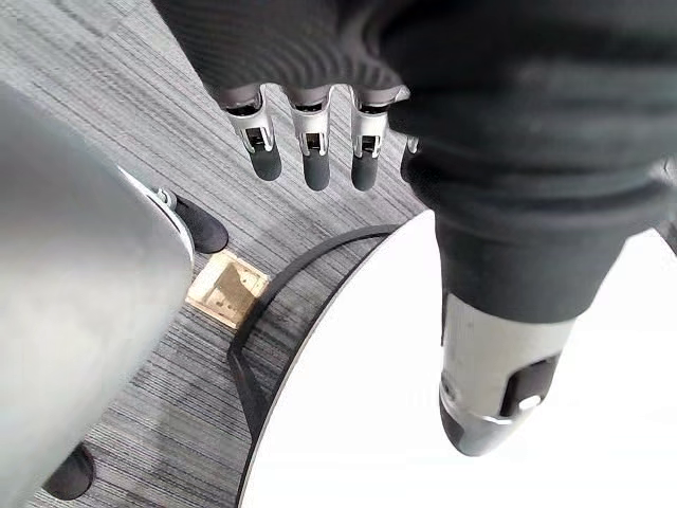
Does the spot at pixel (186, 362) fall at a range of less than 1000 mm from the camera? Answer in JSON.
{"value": true}
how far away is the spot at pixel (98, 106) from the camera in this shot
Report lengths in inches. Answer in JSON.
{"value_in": 20.3}
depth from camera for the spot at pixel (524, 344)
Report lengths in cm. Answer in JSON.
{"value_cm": 6.1}
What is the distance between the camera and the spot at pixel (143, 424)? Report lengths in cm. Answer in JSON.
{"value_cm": 51.9}
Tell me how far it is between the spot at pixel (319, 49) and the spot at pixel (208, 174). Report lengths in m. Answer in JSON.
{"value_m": 0.555}
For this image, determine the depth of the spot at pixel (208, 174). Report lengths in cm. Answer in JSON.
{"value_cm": 56.8}
